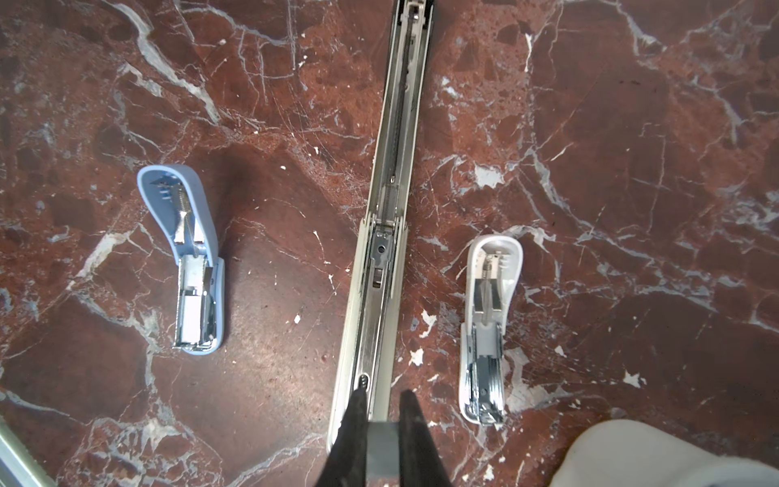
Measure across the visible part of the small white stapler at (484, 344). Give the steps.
Actual size ≈ 11.1 cm
Edge pixels: (476, 423), (497, 235)
Apparent size = sqrt((497 - 476)^2 + (423 - 235)^2) = 189 px
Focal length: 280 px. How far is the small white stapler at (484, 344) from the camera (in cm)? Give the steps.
Depth = focal length * actual size / apparent size = 280 * 11.1 / 189 = 16.4 cm
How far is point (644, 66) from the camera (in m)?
0.196
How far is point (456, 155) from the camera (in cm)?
19.2
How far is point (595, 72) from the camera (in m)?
0.196
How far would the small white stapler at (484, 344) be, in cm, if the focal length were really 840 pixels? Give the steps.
Depth = focal length * actual size / apparent size = 840 * 11.1 / 189 = 49.3 cm
